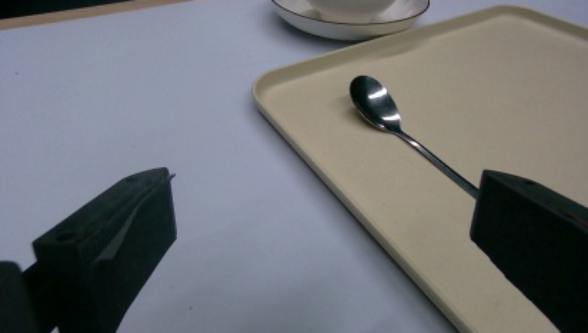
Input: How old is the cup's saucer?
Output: The photo doesn't show how old the saucer is, so I can't tell.
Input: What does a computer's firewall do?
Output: It filters network traffic to block unwanted connections.
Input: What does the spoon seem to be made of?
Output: Shiny metal, likely stainless steel
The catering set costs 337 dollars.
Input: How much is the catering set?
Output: The catering set costs 337 dollars.
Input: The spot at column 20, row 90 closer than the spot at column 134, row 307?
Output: No.
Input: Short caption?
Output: Gripper near a tray on a table
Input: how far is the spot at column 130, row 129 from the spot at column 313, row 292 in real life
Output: About 18.1 cm apart.
